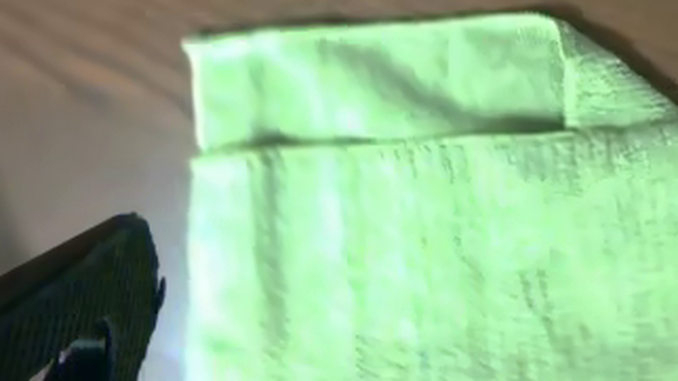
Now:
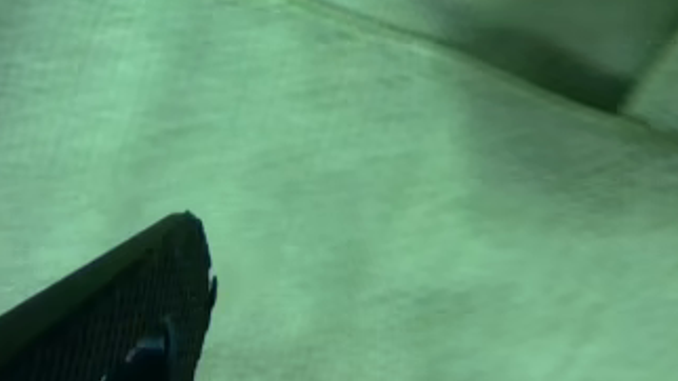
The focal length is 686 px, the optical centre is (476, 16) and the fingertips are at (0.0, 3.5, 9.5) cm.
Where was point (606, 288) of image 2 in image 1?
[604, 228]
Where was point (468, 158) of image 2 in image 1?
[498, 185]
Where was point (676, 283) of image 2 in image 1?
[641, 208]
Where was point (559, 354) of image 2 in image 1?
[608, 280]
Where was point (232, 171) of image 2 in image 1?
[393, 241]
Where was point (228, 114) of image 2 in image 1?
[379, 212]
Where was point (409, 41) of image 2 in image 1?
[440, 139]
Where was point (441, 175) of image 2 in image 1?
[490, 200]
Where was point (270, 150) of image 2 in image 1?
[405, 222]
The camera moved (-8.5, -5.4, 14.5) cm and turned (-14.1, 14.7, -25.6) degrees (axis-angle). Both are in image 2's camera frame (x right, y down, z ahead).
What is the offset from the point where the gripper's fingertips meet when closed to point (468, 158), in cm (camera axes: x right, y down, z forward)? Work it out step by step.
Same point in image 1: (498, 185)
Lens distortion: small
With the camera's turn undone = (498, 185) rotated by (14.1, -14.7, 25.6) degrees = (287, -26)
Disparity in y = -26 - 158 = -184 px
Pixels from centre = -26 - 16 = -42 px
Depth = (focal length * move down - pixels from centre * move ahead) / disparity = (686 * (-5.4) - (-42) * 14.5) / (-184) = (-3704.4 - (-609)) / (-184) = -3095.4 / (-184) = 16.8 cm
Right of the camera = (x - centre x) * depth / focal length = (468 - 476) * 16.8 / 686 = -0.2 cm
Down from the camera = (y - centre y) * depth / focal length = (158 - 16) * 16.8 / 686 = 3.5 cm
Offset = (right, down, depth) - fingertips = (-0.2, 3.5, 16.8) - (0.0, 3.5, 9.5) = (-0.2, 0.0, 7.3) cm
If I closed now, would that point be between the fingertips? no
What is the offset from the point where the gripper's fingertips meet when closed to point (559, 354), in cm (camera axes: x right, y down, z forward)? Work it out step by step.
Same point in image 1: (608, 280)
Lens distortion: small
With the camera's turn undone = (608, 280) rotated by (14.1, -14.7, 25.6) degrees = (349, 95)
Disparity in y = 95 - 354 = -259 px
Pixels from centre = 95 - 16 = 79 px
Depth = (focal length * move down - pixels from centre * move ahead) / disparity = (686 * (-5.4) - 79 * 14.5) / (-259) = (-3704.4 - 1145.5) / (-259) = -4849.9 / (-259) = 18.7 cm
Right of the camera = (x - centre x) * depth / focal length = (559 - 476) * 18.7 / 686 = 2.3 cm
Down from the camera = (y - centre y) * depth / focal length = (354 - 16) * 18.7 / 686 = 9.2 cm
Offset = (right, down, depth) - fingertips = (2.3, 9.2, 18.7) - (0.0, 3.5, 9.5) = (2.3, 5.7, 9.2) cm
If I closed now, would that point be between the fingertips? no
